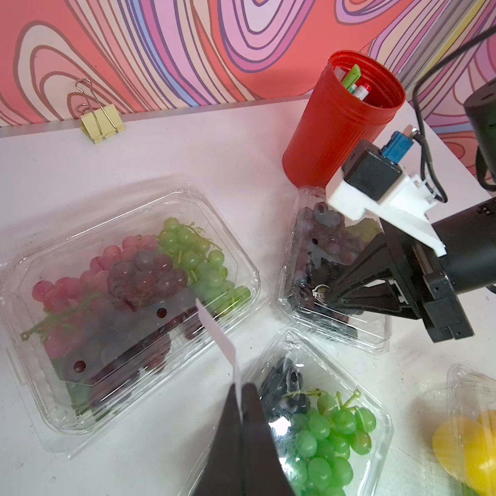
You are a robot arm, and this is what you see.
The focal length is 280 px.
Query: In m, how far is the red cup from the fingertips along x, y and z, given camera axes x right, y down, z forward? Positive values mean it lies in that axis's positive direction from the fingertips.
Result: (0.124, -0.195, 0.252)
